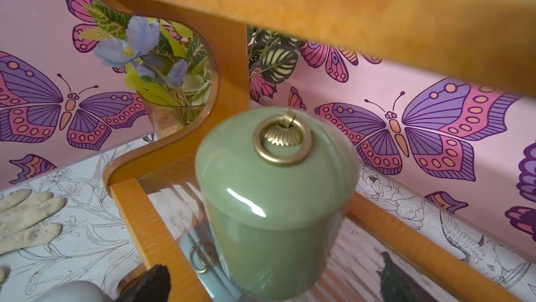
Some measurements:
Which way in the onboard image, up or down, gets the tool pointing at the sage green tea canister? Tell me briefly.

Shift up, then it points at the sage green tea canister.

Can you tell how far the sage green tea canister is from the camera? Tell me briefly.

Estimated at 0.089 m.

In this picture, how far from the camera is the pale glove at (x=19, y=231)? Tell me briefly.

About 0.317 m.

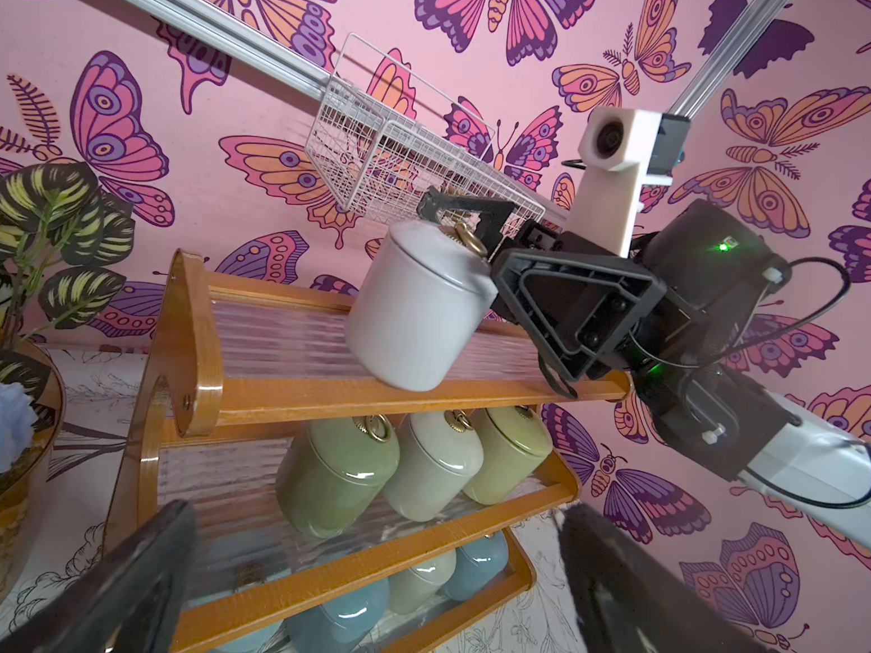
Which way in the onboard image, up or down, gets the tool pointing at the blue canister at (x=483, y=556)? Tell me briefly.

Shift down, then it points at the blue canister at (x=483, y=556).

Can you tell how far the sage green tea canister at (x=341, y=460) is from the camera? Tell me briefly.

Estimated at 0.252 m.

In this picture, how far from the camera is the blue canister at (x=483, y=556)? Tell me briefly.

About 0.418 m.

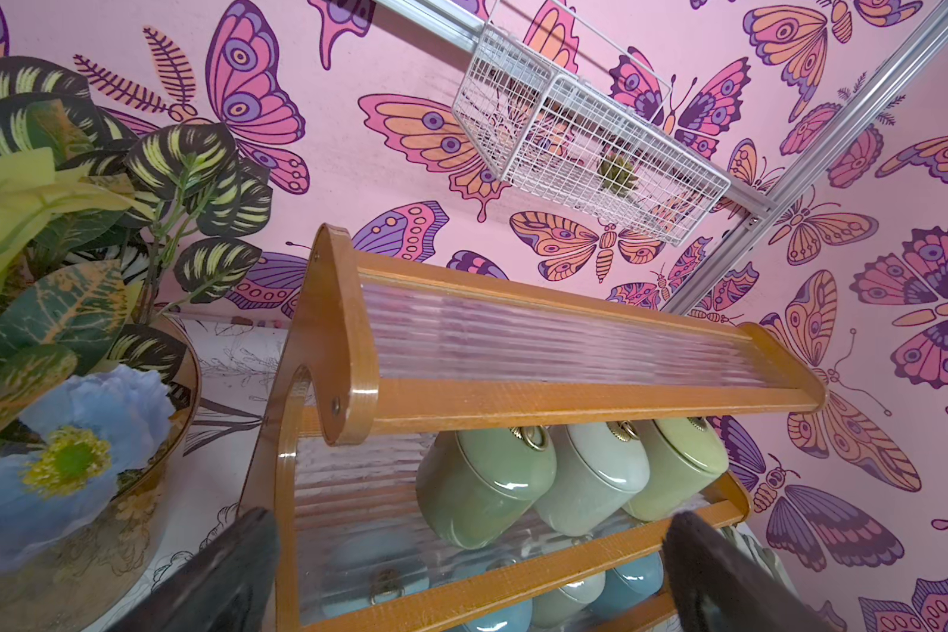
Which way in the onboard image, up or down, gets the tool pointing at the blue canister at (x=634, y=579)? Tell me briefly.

Shift down, then it points at the blue canister at (x=634, y=579).

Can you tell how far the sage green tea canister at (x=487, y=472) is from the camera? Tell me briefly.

Estimated at 0.235 m.

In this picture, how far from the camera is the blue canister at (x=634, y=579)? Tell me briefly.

About 0.395 m.

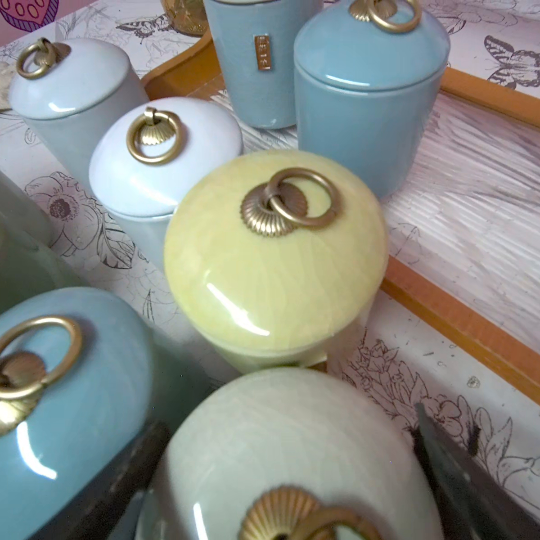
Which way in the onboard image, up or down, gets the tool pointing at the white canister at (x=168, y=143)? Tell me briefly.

Shift up, then it points at the white canister at (x=168, y=143).

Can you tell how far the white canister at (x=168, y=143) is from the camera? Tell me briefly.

Estimated at 0.131 m.

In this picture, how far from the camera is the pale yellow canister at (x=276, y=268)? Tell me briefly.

About 0.094 m.

